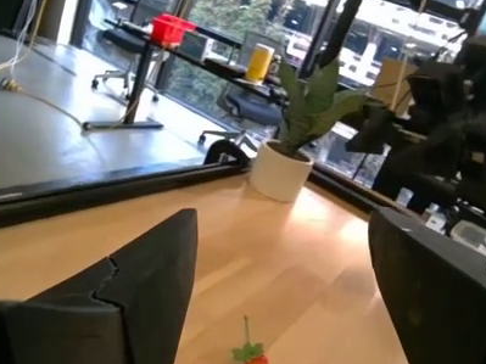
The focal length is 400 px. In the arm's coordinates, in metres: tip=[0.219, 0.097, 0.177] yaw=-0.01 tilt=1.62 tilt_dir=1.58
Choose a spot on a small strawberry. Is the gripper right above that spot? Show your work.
Small strawberry: pixel (249, 356)
Where the gripper would land: below the image
Error right in the image ≈ 0.071 m
Error up in the image ≈ 0.161 m
Image right, in the arm's axes = (cos(yaw), sin(yaw)) = (cos(-0.01), sin(-0.01)) = (1.000, -0.010)
Image up, in the arm's axes = (-sin(yaw), cos(yaw)) = (0.010, 1.000)
Move = error right × image right + error up × image up = 0.071 × (1.000, -0.010) + 0.161 × (0.010, 1.000) = (0.073, 0.160) m
Goal = tip + move = (0.219, 0.097) + (0.073, 0.160) = (0.292, 0.257) m
Length of the move = √(0.073² + 0.160²) = 0.176 m
Lined up (within 0.02 m)? 0.176 ≥ 0.02, so no
